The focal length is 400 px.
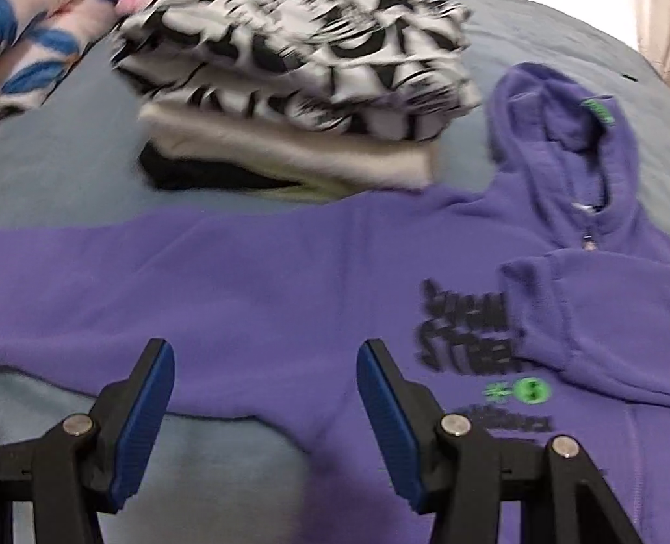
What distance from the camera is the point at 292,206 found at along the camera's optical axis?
1.113 ft

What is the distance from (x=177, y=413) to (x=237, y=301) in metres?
0.086

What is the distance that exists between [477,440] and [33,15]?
2.270 ft

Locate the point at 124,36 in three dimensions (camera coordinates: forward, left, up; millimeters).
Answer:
(232, 154, 180)

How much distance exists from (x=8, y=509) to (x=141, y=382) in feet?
0.163

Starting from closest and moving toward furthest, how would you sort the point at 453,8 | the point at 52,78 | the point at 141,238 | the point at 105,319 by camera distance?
the point at 105,319
the point at 141,238
the point at 453,8
the point at 52,78

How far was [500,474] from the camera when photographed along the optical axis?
6.7cm

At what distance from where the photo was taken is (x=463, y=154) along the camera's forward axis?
0.403 meters

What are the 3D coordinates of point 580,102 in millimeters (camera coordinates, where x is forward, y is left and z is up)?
(434, -347, 216)

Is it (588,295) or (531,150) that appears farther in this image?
(531,150)

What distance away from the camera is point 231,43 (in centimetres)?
24.2

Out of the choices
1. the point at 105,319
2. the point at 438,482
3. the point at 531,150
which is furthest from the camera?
the point at 531,150

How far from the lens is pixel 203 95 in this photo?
27.8 cm

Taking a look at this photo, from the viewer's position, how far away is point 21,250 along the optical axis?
0.272 meters

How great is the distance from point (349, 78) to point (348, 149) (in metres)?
0.060

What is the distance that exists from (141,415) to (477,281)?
268 millimetres

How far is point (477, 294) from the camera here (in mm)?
291

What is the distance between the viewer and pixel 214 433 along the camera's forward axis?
214mm

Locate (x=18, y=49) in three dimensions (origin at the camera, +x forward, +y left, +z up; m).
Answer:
(0.385, 0.463, 0.335)

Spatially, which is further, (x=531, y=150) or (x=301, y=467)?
(x=531, y=150)

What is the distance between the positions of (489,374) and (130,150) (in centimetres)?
40.1

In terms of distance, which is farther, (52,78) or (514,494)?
(52,78)

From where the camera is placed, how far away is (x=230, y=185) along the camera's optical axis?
0.345 metres
